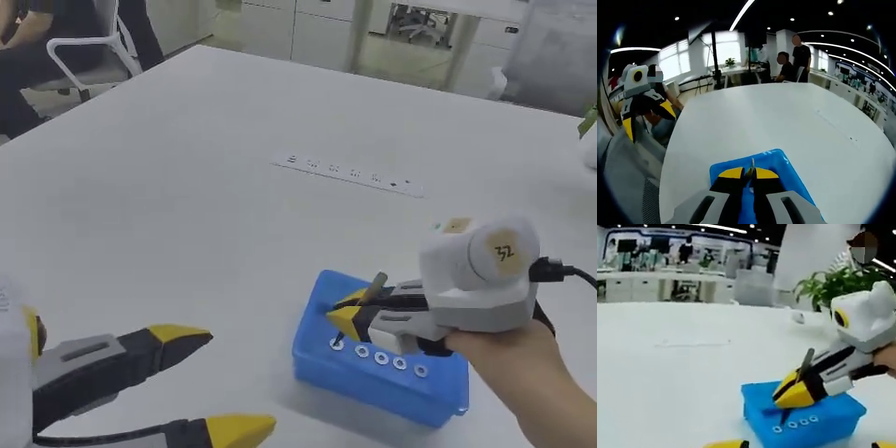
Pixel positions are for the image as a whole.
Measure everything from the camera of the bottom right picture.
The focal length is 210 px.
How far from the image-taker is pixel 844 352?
24.9cm

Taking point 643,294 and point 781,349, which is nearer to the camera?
point 781,349

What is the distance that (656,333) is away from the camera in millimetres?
612

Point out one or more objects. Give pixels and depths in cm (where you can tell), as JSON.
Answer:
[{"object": "desk", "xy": [618, 383]}, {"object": "container", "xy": [801, 443], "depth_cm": 23.0}]

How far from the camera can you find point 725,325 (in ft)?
2.541

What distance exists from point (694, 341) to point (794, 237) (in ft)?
10.688

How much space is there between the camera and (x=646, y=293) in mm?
2338

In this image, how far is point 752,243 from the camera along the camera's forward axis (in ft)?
15.878

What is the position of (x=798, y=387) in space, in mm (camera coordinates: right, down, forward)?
(61, 63, 235)

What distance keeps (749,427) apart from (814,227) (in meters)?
3.183

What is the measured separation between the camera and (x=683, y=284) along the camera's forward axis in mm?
4467

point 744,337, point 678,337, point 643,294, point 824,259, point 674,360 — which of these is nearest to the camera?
point 674,360

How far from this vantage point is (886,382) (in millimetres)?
463

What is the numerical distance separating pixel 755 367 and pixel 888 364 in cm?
32.5

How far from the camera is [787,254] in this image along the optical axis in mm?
3356

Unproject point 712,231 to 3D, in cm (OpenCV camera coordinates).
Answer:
(-102.9, -258.4, 468.0)

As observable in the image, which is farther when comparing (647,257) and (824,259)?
(647,257)

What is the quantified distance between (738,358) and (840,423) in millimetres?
320
